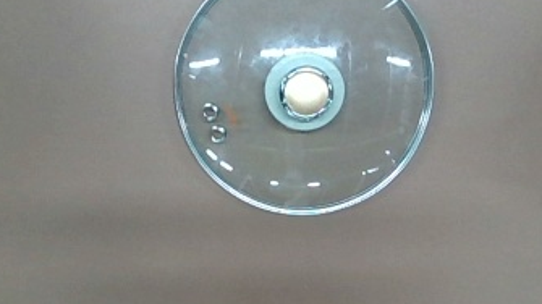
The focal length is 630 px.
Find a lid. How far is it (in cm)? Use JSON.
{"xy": [306, 68], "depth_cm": 54.8}
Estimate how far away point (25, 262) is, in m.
0.601
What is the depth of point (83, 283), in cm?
60.4
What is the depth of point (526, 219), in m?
0.601
